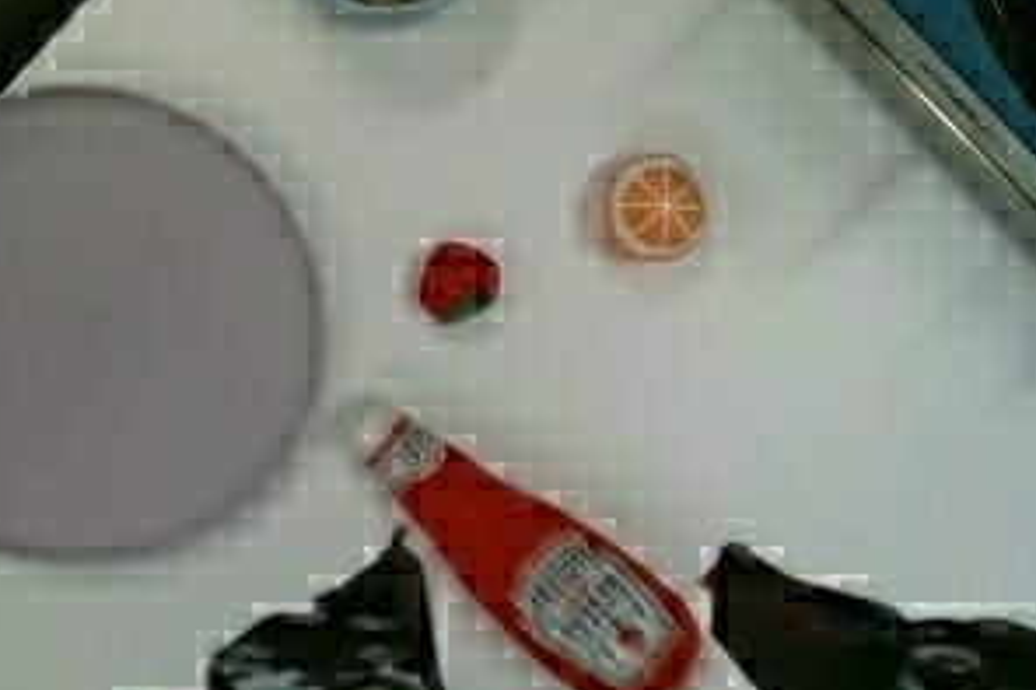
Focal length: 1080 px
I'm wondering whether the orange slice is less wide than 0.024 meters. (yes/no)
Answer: no
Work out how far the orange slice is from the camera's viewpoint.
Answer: about 0.581 meters
